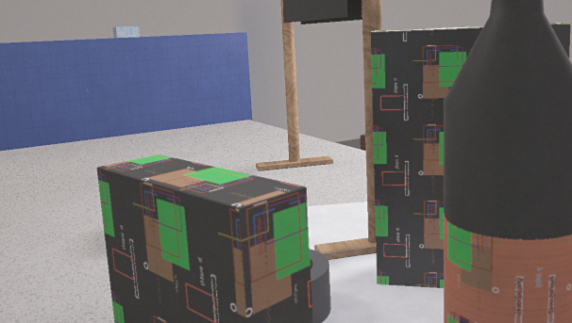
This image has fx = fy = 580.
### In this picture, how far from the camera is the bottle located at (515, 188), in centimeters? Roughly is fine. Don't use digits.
thirty-three centimetres

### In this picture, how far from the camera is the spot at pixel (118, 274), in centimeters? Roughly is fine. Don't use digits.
fifty-three centimetres

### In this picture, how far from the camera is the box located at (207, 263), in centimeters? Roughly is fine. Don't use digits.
forty-two centimetres

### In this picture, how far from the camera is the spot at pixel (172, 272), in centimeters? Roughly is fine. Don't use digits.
forty-six centimetres

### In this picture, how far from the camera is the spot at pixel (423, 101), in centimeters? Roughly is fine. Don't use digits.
fifty-eight centimetres

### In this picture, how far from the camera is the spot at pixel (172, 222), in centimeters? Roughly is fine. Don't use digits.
forty-five centimetres

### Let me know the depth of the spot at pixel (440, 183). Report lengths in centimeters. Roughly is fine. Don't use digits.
sixty centimetres

